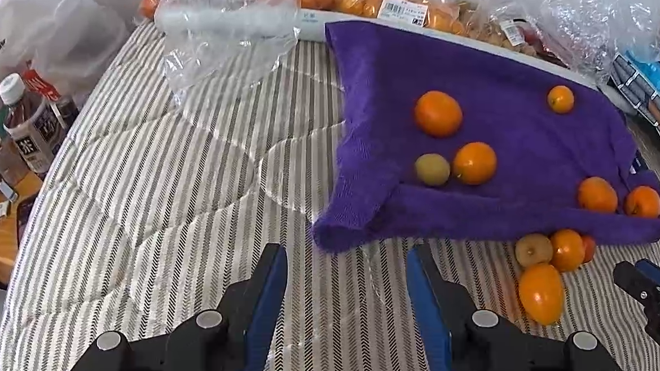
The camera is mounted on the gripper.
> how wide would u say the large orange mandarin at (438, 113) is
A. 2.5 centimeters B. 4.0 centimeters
B. 4.0 centimeters
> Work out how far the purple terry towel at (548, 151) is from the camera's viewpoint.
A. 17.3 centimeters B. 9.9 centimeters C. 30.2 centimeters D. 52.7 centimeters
C. 30.2 centimeters
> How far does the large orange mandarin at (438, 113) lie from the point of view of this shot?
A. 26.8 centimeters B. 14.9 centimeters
A. 26.8 centimeters
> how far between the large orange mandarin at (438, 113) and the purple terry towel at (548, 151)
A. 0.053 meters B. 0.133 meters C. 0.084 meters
B. 0.133 meters
